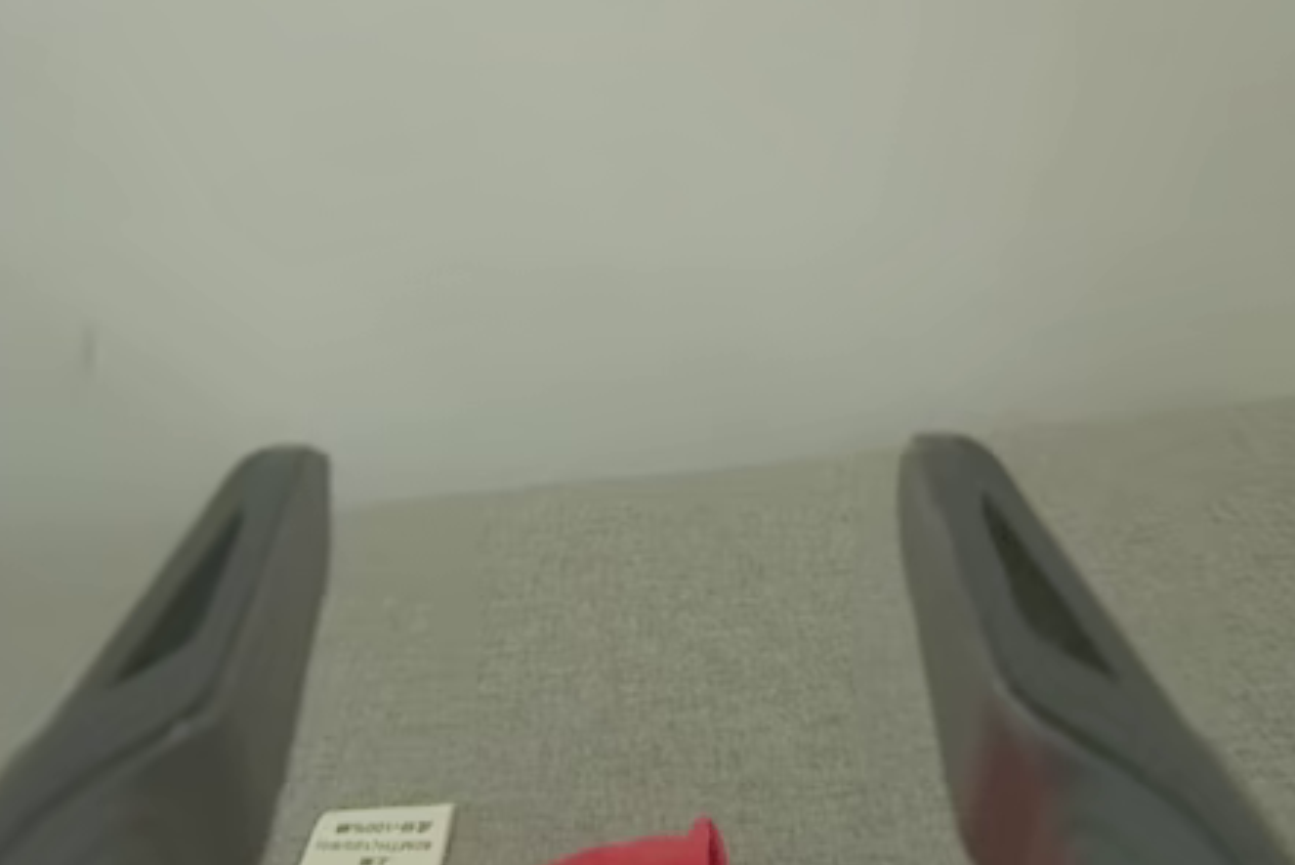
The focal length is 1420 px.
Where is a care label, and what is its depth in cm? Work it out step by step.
Position in the image: (376, 854)
Edges: (303, 856), (446, 856)
Size in the image = 446 - 303 = 143 px
True size ≈ 2.7 cm
Depth = focal length * true size / size in the image = 1420 * 2.7 / 143 = 26.8 cm
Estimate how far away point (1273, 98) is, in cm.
48.1
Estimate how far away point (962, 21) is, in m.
0.465
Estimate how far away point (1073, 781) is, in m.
0.077
